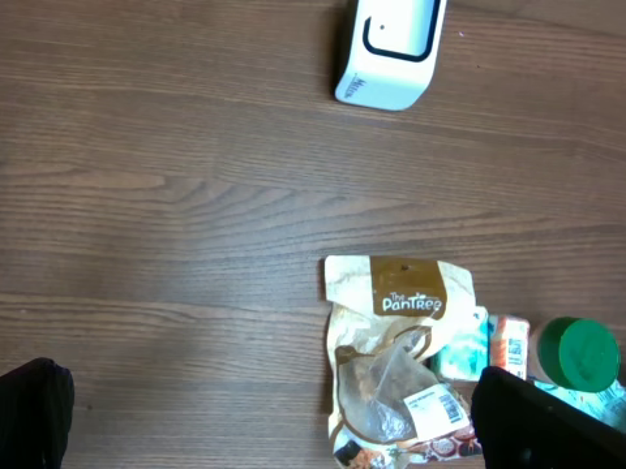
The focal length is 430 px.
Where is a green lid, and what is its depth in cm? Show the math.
Pixel: (577, 343)
Opposite edges: (539, 355), (620, 355)
Apparent size = 620 − 539 = 81 px
True size ≈ 7.4 cm
Depth = focal length × true size / apparent size = 430 × 7.4 / 81 = 39.3 cm
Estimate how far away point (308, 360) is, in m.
0.419
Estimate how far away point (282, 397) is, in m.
0.409
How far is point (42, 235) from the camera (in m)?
0.392
